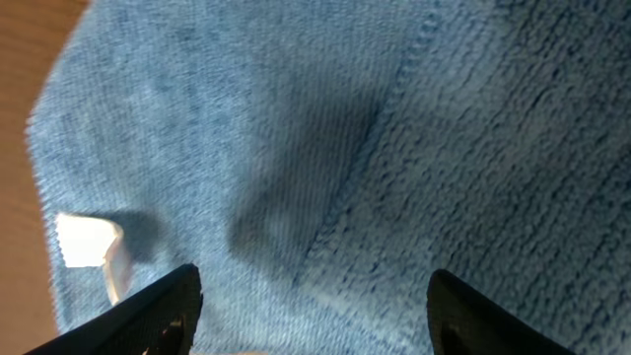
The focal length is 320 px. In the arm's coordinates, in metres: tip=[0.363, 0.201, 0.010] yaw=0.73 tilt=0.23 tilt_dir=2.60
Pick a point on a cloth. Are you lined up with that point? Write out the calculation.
Cloth: pixel (327, 147)
Where the gripper would land: (315, 264)
Offset right in the picture ≈ 0.004 m
Offset up in the picture ≈ 0.042 m
Picture right, in the arm's axes = (cos(yaw), sin(yaw)) = (cos(0.73), sin(0.73)) = (0.745, 0.667)
Picture up, in the arm's axes = (-sin(yaw), cos(yaw)) = (-0.667, 0.745)
Move = offset right × picture right + offset up × picture up = 0.004 × (0.745, 0.667) + 0.042 × (-0.667, 0.745) = (-0.025, 0.034) m
Goal = tip + move = (0.363, 0.201) + (-0.025, 0.034) = (0.338, 0.235) m
Distance to move = √((-0.025)² + 0.034²) = 0.042 m
Lined up (within 0.02 m)? 0.042 ≥ 0.02, so no
